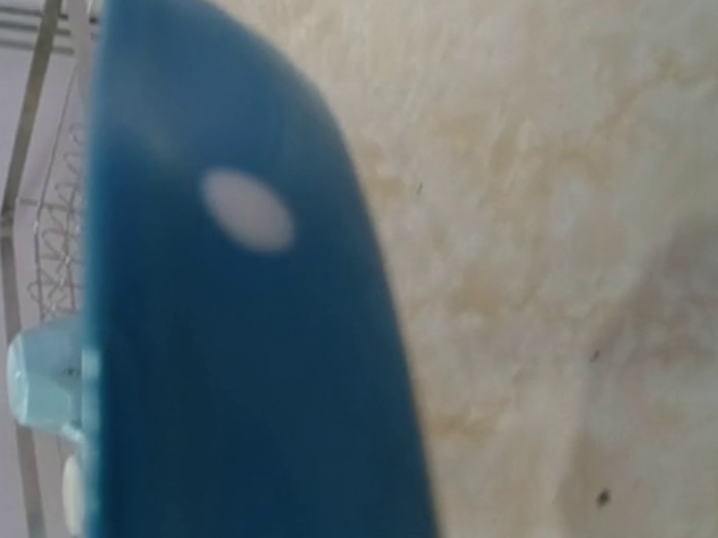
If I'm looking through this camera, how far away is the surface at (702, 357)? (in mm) 238 millimeters
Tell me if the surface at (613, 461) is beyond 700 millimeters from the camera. Nope
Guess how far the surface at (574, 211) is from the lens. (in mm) 284 millimeters
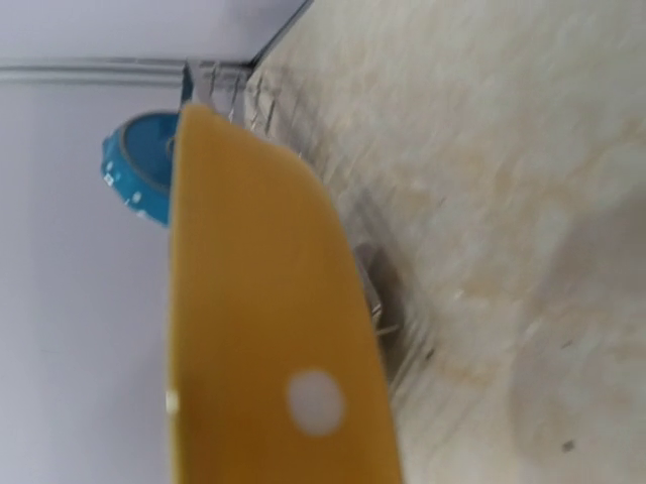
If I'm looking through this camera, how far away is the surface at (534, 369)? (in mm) 240 millimeters
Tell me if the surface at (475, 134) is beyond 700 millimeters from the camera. Nope
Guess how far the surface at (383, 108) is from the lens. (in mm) 375 millimeters
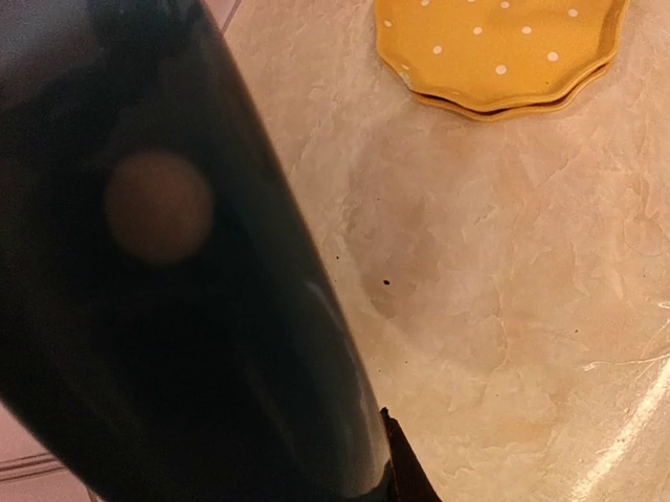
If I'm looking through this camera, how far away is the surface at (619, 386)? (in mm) 181 millimeters
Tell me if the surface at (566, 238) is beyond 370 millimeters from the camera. Nope
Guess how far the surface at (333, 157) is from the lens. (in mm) 311 millimeters
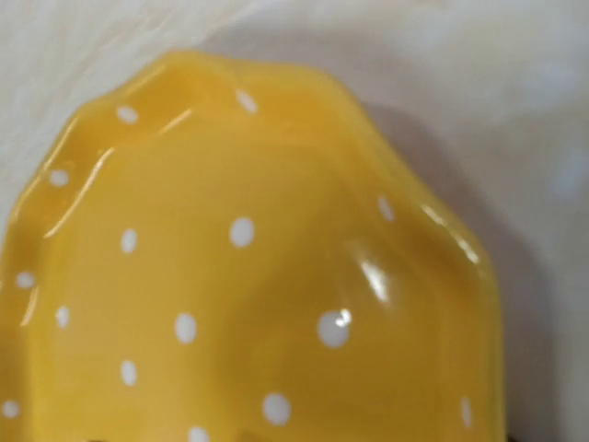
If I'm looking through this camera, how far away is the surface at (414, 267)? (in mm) 97 millimeters
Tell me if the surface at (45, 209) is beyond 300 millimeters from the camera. Nope
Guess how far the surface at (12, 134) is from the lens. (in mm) 228 millimeters
